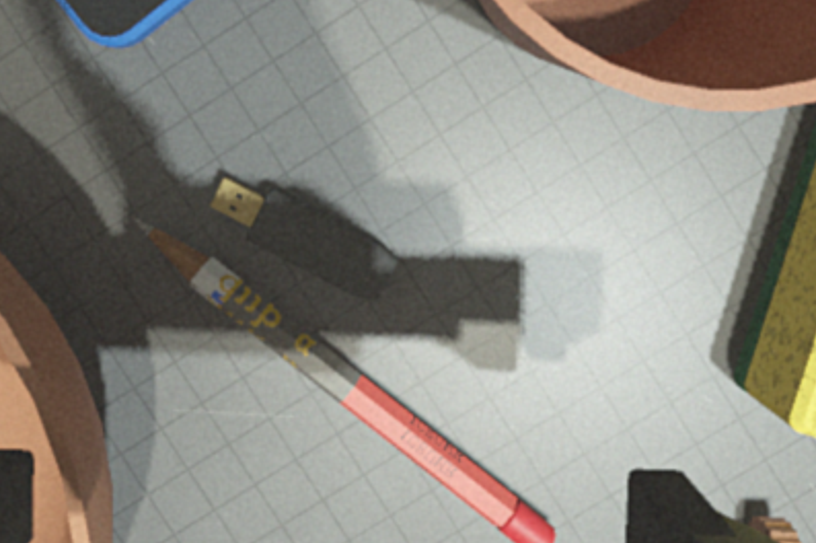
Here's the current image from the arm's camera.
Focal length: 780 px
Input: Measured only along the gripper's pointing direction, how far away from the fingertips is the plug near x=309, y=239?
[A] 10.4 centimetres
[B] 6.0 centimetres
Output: [B] 6.0 centimetres
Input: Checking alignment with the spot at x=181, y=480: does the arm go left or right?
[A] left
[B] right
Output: [A] left
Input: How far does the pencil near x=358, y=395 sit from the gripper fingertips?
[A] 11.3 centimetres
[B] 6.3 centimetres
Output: [B] 6.3 centimetres
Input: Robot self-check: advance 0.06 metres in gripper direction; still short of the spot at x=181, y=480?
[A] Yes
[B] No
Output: [A] Yes
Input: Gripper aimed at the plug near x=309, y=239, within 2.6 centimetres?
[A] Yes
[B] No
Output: [B] No
